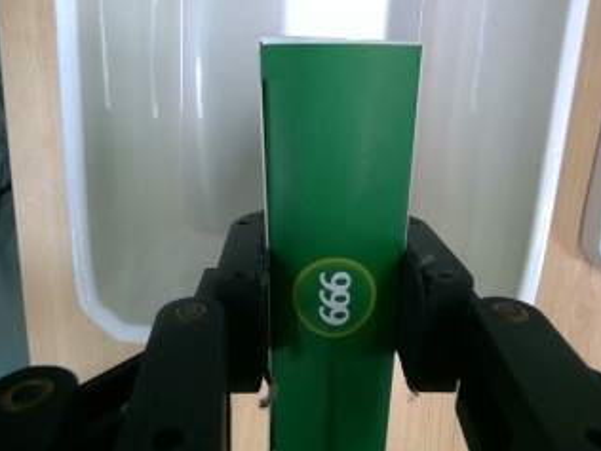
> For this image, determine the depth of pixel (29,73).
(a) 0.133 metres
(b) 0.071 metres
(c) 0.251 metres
c
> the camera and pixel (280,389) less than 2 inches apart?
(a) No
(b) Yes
a
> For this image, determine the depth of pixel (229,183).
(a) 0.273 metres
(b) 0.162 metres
a
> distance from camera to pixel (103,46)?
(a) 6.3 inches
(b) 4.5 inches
a
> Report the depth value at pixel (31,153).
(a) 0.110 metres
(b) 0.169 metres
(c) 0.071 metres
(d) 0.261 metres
d
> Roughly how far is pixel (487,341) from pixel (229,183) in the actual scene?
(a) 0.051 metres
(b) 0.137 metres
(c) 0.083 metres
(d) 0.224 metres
d
